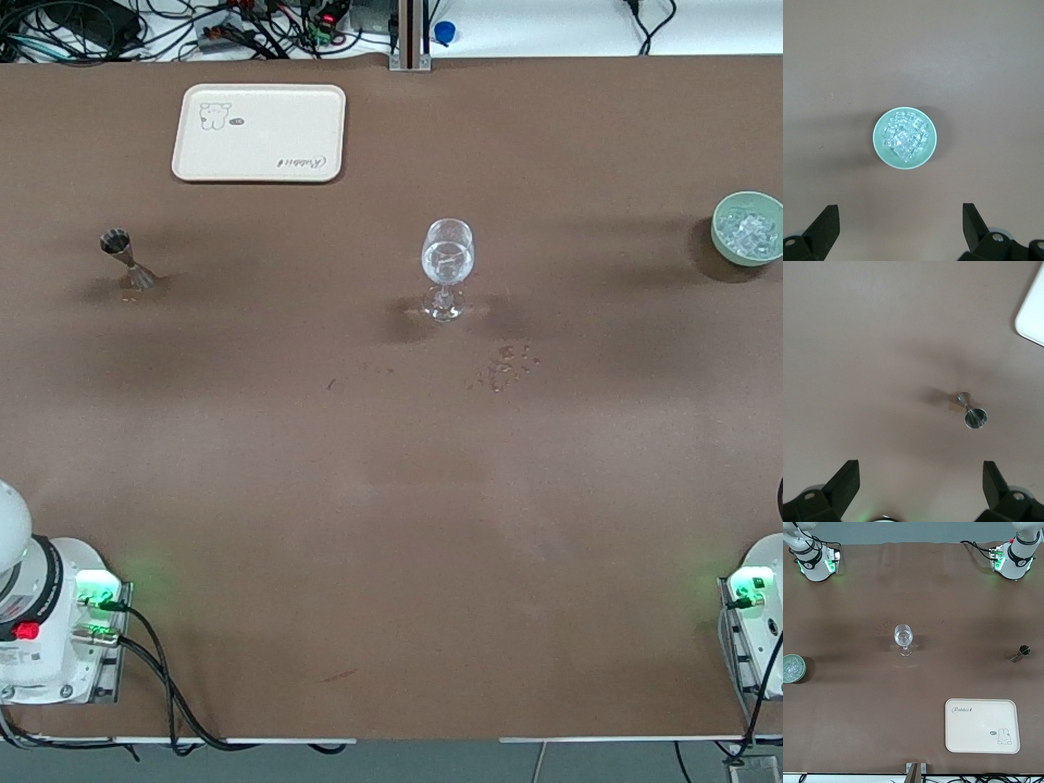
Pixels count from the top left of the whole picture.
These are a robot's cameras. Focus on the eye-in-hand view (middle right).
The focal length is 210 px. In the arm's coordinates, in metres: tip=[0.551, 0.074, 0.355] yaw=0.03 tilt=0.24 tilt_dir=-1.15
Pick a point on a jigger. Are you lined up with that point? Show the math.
Jigger: pixel (972, 412)
Going straight down, the gripper lands at: (915, 374)
Gap right in the image ≈ 0.109 m
Gap up in the image ≈ -0.056 m
Image right, in the arm's axes = (cos(yaw), sin(yaw)) = (cos(0.03), sin(0.03)) = (1.000, 0.030)
Image up, in the arm's axes = (-sin(yaw), cos(yaw)) = (-0.030, 1.000)
Move = gap right × image right + gap up × image up = 0.109 × (1.000, 0.030) + (-0.056) × (-0.030, 1.000) = (0.111, -0.053) m
New position = tip + move = (0.551, 0.074) + (0.111, -0.053) = (0.662, 0.021) m
Length of the move = √(0.111² + (-0.053)²) = 0.123 m
Lined up (within 0.02 m)? 0.123 ≥ 0.02, so no
